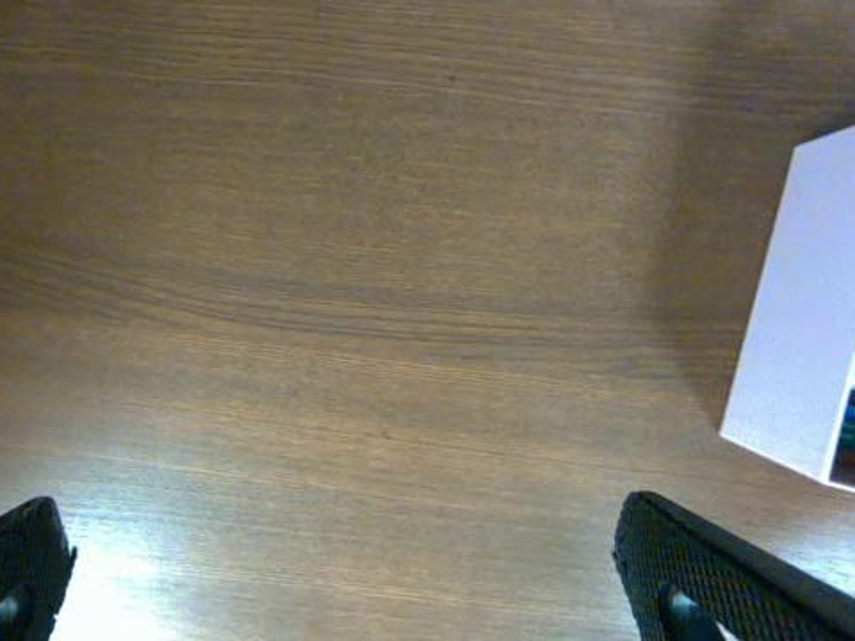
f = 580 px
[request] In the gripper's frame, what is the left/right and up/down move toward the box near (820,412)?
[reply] right: 24.1 centimetres, down: 9.8 centimetres
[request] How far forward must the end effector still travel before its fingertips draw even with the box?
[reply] roughly 17.3 centimetres
